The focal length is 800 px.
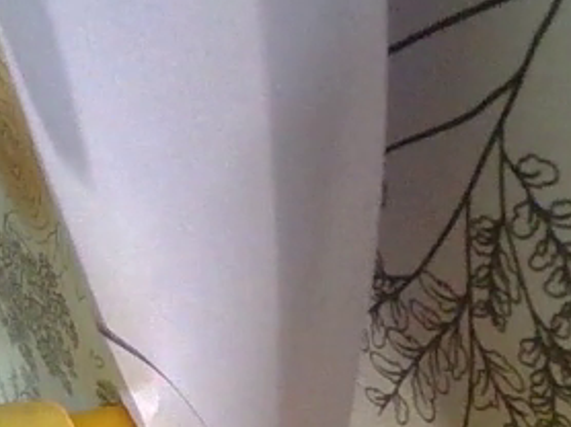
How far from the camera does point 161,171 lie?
0.111 m

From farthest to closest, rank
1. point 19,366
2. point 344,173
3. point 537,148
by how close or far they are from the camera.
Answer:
point 19,366, point 344,173, point 537,148

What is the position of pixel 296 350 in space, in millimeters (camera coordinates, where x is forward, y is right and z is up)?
(98, 1, -17)

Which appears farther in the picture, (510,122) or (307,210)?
(307,210)

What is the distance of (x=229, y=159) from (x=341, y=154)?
2.1 centimetres

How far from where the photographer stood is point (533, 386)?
0.067 meters

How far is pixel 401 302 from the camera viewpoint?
0.078m

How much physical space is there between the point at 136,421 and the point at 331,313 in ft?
0.264

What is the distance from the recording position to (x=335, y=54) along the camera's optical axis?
0.243ft

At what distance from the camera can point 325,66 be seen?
0.076 m

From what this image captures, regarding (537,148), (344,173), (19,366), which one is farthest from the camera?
(19,366)

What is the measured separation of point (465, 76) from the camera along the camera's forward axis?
62 millimetres

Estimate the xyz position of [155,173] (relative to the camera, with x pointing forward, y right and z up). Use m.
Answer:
(0.112, -0.018, 0.006)

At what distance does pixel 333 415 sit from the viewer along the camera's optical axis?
0.309 feet

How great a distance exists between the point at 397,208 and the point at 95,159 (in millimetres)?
67

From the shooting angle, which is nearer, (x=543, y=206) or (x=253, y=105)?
(x=543, y=206)

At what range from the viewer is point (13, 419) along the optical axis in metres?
0.129

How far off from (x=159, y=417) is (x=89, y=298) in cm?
3.1

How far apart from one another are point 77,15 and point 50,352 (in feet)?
0.378

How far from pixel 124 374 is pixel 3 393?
0.516 ft

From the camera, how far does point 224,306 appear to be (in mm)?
109

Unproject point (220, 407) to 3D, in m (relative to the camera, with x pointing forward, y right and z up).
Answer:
(0.121, -0.010, -0.029)
